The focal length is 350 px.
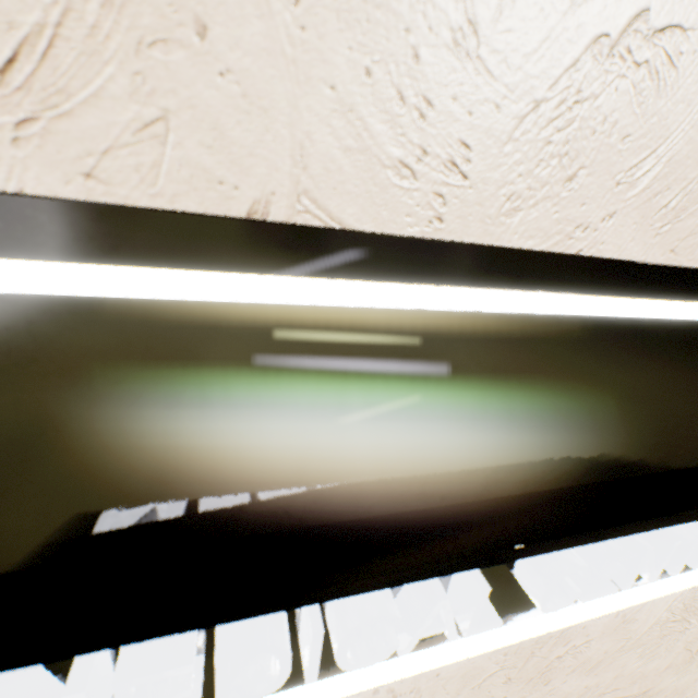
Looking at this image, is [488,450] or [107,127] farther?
[488,450]

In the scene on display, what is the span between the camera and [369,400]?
0.39 meters

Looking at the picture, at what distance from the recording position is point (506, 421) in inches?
18.1

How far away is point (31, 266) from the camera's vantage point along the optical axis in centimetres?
24

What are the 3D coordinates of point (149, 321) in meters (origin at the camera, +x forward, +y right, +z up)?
(0.29, -0.17, 0.02)

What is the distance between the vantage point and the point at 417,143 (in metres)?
0.35

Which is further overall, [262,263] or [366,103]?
[366,103]

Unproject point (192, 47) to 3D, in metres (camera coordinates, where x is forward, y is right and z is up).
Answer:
(0.27, -0.12, 0.24)

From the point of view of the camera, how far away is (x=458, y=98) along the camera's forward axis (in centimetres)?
34

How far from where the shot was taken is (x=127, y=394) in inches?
12.1

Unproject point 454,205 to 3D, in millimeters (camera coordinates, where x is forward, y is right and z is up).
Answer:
(384, 116, 158)

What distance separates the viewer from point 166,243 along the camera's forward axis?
0.90ft

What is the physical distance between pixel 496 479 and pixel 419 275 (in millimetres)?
334

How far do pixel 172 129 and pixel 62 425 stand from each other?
10.6 inches

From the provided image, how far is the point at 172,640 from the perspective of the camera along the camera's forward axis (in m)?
0.40

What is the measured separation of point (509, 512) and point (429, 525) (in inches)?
5.1

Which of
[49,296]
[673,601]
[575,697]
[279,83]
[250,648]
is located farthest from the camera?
[575,697]

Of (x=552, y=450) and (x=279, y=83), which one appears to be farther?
(x=552, y=450)

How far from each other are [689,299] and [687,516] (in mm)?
344

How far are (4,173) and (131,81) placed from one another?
122mm

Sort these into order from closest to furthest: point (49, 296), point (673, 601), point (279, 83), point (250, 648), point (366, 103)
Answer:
point (49, 296) < point (279, 83) < point (366, 103) < point (250, 648) < point (673, 601)

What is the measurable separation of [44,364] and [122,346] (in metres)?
0.06

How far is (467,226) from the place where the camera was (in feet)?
1.30
